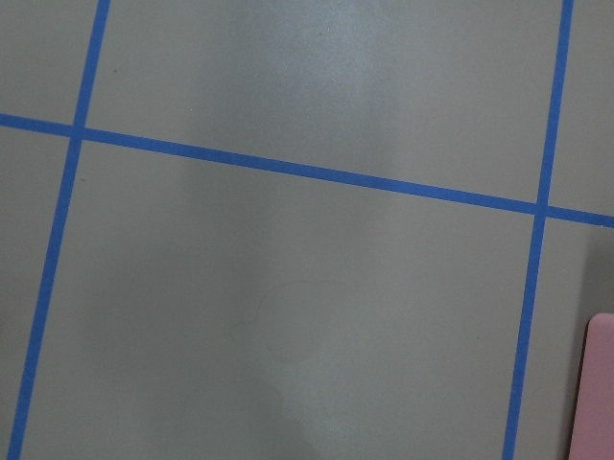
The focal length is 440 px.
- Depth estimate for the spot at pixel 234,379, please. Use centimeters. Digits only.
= 36.5
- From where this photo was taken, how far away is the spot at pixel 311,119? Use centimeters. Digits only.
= 37.7
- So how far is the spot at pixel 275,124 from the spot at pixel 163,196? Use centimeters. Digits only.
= 11.2
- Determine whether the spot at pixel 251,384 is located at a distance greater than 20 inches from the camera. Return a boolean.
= False
